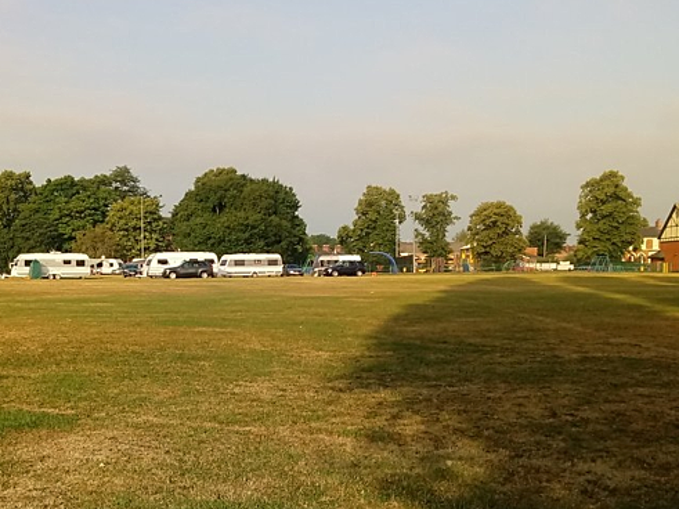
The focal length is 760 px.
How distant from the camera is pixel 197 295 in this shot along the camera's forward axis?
38959 millimetres

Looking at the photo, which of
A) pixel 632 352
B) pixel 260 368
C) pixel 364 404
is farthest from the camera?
pixel 632 352

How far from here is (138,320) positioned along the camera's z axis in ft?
76.3

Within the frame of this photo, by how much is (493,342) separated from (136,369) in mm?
8497

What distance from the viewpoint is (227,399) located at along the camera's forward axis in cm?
1048

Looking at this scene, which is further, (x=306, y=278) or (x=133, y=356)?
(x=306, y=278)

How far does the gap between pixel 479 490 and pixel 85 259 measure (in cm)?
7500

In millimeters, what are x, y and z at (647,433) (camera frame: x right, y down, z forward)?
(3394, 1977, 8641)

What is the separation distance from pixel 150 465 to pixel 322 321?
1611 cm

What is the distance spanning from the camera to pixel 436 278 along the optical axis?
68.2 metres

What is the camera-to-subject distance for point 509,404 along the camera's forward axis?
10.3 meters

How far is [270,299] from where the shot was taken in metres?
34.9

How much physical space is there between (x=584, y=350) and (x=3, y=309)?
21.9m

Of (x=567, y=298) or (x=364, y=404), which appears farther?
(x=567, y=298)

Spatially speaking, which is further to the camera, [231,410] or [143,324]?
[143,324]

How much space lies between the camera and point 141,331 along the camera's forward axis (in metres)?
19.7

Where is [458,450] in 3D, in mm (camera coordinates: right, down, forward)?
(1211, 2004, 7880)

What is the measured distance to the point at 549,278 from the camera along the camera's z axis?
6480 centimetres

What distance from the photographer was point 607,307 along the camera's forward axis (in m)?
28.9

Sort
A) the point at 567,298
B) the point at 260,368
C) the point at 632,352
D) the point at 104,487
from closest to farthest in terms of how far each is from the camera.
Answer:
the point at 104,487 < the point at 260,368 < the point at 632,352 < the point at 567,298

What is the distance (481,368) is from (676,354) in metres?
4.60

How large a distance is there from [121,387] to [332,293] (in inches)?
1162

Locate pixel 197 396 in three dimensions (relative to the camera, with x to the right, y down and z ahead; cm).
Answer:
(-202, 201, 1063)
